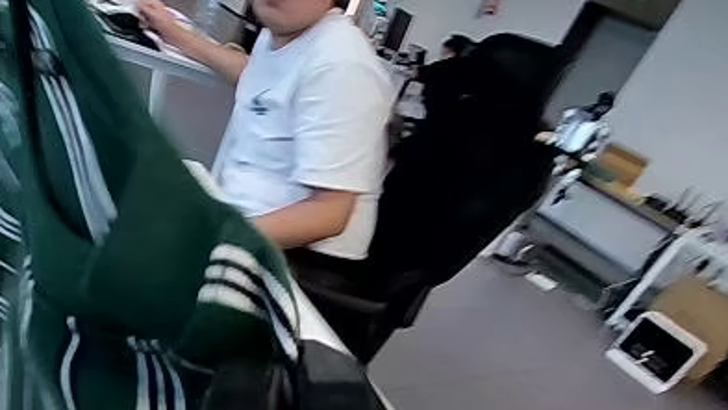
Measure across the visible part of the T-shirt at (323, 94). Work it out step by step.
True size ≈ 32.8 cm
Opposite edges: (292, 203), (345, 18)
Size in pixels = √((345 − 292)² + (203 − 18)²) = 192 px
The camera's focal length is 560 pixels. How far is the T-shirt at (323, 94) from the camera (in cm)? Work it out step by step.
Distance from the camera = focal length × true size ÷ size in pixels = 560 × 32.8 ÷ 192 = 95.7 cm
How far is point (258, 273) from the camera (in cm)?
9.2
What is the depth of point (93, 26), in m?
0.120
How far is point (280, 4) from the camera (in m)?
0.960
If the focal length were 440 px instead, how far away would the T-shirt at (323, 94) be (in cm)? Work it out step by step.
Distance from the camera = focal length × true size ÷ size in pixels = 440 × 32.8 ÷ 192 = 75.2 cm
